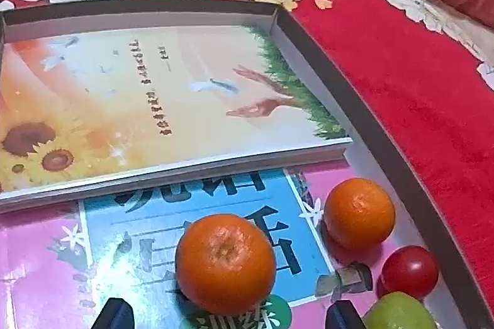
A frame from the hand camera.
Judging by the image, how wide do you think the orange at pixel [225, 262] is, in mm? Answer in JSON.
=> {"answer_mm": 39}
The orange at pixel [225, 262] to the sunflower book at pixel [95, 111], how far, in mm? Answer in JSON.
=> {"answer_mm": 120}
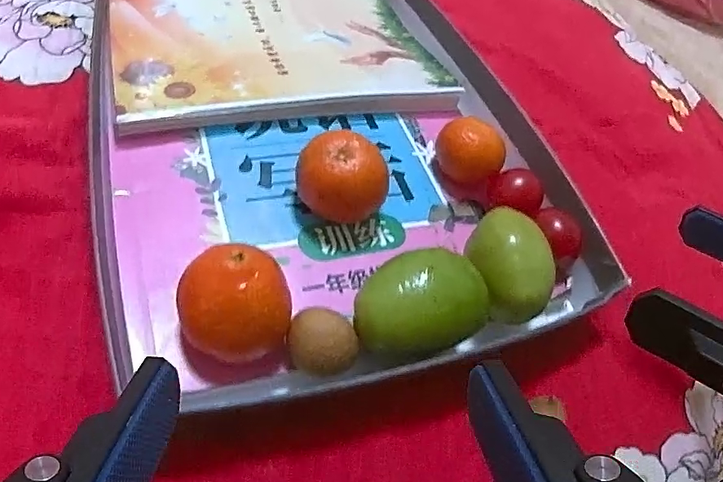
Judging by the image, how wide do you think the tangerine at pixel [231, 296] is, in mm? Answer in JSON.
=> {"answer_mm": 39}
The cherry tomato at pixel [517, 189] to the kiwi at pixel [322, 337], how far, in mm? Answer in JSON.
=> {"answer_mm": 133}
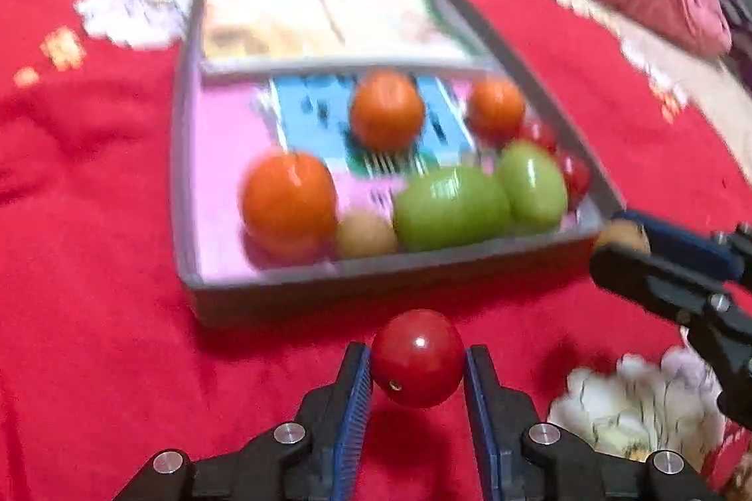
Judging by the image, how wide do you think the cherry tomato at pixel [417, 354] is, in mm? Answer in JSON.
=> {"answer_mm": 27}
The cherry tomato at pixel [417, 354] to the tray at pixel [229, 114], how far, in mm? Answer in JSON.
=> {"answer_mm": 168}
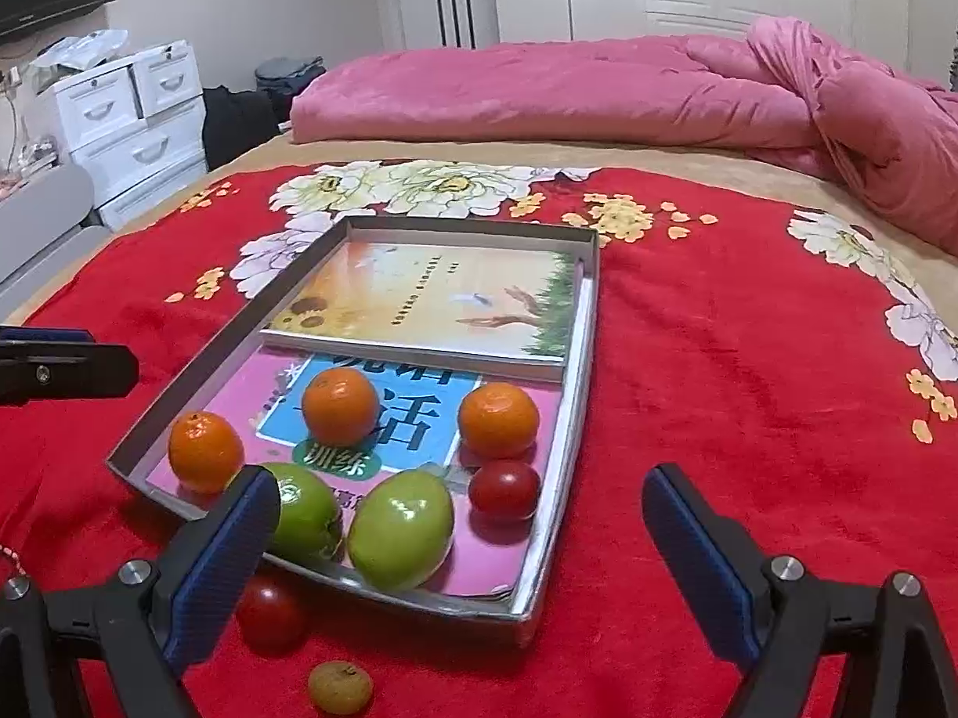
Judging by the image, how wide do you think the red tomato at pixel [501, 488] is, in mm? Answer in JSON.
=> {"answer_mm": 30}
The pink quilt at pixel [663, 88] to the grey cardboard tray at pixel [510, 615], how far, in mm? Answer in JSON.
=> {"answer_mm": 735}
